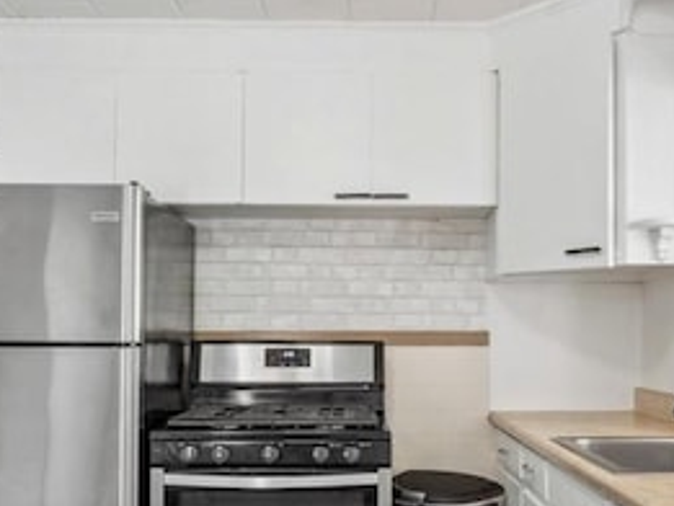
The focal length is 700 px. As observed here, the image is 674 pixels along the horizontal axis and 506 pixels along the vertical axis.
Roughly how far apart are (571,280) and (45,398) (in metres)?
2.09

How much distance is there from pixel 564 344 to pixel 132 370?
178 centimetres

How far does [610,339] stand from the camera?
2.93 meters

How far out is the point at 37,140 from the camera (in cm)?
297

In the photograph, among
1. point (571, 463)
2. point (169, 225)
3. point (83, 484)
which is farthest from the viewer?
point (169, 225)

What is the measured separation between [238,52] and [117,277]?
1.13 m

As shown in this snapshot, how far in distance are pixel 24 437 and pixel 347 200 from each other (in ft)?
4.70

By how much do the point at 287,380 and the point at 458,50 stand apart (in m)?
1.51

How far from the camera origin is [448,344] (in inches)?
118

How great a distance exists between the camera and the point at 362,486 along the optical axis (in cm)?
222

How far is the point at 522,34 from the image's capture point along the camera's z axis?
282cm

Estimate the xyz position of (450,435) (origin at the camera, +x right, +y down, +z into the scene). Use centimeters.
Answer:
(50, 80, 295)

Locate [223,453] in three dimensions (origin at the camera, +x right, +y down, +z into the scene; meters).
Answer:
(-0.37, 0.67, 2.26)

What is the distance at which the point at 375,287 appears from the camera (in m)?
3.07

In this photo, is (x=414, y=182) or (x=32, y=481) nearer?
(x=32, y=481)

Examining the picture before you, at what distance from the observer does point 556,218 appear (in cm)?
257

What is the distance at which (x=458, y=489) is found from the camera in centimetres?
252

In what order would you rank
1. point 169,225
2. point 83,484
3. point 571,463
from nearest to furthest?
point 571,463, point 83,484, point 169,225

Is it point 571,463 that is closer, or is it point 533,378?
point 571,463

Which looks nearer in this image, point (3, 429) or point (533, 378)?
point (3, 429)

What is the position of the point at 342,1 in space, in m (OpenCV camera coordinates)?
(0.04, -0.91, 2.81)

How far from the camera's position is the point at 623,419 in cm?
257

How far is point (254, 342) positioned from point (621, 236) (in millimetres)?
1541
